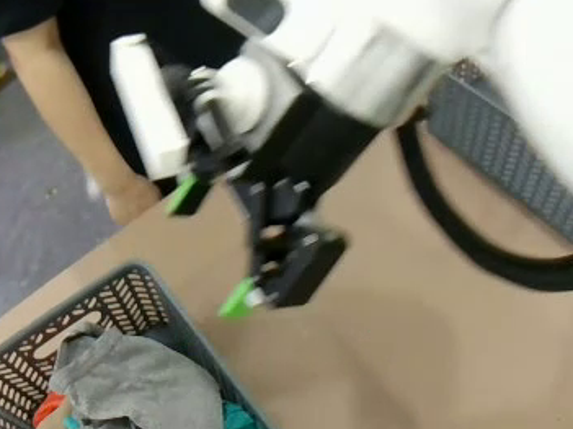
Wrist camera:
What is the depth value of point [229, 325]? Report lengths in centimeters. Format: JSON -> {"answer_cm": 66.5}
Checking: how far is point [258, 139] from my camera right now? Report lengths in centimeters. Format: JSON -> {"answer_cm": 31.0}
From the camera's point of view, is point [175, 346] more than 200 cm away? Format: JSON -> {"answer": false}
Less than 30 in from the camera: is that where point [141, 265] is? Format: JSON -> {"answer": true}
